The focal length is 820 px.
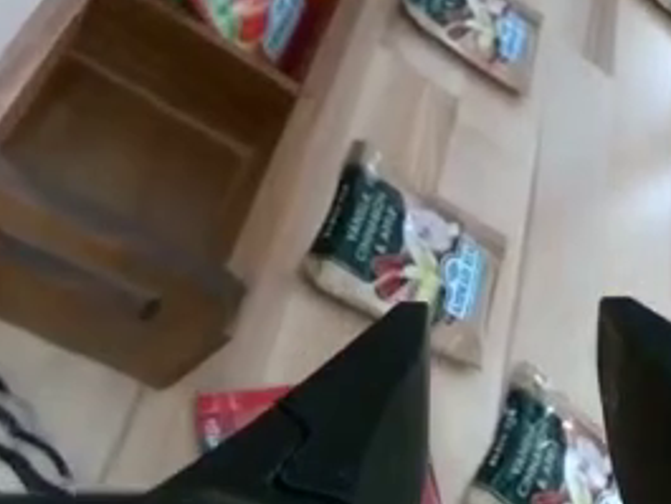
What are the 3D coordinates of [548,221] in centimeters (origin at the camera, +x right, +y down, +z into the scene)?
(9.4, -1.3, 35.2)

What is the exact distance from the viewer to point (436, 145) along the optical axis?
338mm

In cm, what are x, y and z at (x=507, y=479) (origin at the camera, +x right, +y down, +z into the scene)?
(6.0, 7.9, 28.5)

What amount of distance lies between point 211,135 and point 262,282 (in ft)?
0.164

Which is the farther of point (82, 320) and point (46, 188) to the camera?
point (82, 320)

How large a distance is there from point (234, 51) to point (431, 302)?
0.376 feet

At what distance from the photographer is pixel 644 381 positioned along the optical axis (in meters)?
0.085

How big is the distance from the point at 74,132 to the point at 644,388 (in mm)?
206

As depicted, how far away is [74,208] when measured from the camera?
0.183m

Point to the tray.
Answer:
(150, 143)

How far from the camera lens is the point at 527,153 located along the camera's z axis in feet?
1.200

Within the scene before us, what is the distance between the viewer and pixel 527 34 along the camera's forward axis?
0.397 metres

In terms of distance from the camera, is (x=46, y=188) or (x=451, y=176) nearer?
(x=46, y=188)

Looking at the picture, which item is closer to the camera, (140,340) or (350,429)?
(350,429)

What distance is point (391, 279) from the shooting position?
0.293 m

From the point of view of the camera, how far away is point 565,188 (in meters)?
0.368

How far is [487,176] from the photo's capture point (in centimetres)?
34.6

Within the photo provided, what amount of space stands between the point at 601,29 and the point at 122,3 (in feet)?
0.984
